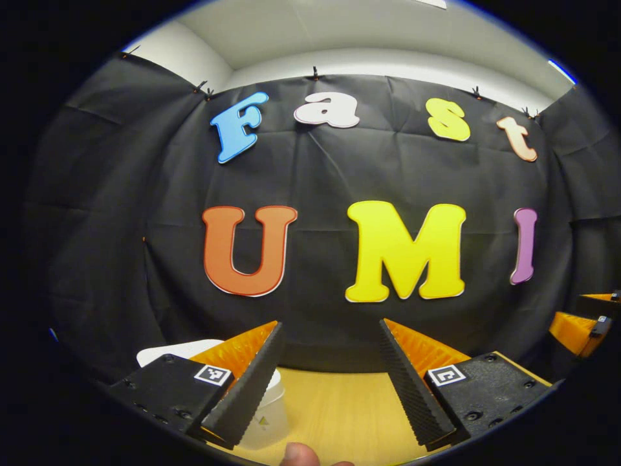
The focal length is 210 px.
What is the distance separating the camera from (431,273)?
44.6 centimetres

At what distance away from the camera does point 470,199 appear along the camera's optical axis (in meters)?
0.456

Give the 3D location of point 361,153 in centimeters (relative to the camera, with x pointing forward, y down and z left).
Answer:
(55.4, -26.9, -14.4)

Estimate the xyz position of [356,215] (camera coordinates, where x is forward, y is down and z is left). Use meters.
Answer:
(0.513, -0.052, -0.115)

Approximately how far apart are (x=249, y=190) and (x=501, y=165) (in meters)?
0.823

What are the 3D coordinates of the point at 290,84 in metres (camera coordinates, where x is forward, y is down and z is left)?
(0.667, -0.718, 0.114)

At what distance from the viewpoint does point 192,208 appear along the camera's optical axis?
62.1 centimetres

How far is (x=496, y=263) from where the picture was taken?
1.290 feet

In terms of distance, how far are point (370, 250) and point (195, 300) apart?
1.873 ft

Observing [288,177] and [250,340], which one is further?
[288,177]

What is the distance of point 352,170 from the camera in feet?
1.797

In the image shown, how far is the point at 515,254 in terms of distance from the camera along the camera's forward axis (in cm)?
37.8

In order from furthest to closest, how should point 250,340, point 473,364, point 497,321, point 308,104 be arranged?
point 308,104
point 497,321
point 250,340
point 473,364

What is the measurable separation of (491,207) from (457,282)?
0.275 m

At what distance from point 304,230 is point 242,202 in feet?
0.731

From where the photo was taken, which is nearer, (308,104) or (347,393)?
(347,393)

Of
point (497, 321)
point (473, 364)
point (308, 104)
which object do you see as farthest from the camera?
point (308, 104)

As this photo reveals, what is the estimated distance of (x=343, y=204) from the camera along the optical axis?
53.4 centimetres

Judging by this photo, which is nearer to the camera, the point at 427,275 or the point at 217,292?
the point at 427,275

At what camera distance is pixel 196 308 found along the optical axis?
56.2cm

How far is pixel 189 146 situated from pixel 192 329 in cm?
76.9

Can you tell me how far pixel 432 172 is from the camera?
507 millimetres

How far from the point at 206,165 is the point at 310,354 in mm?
779
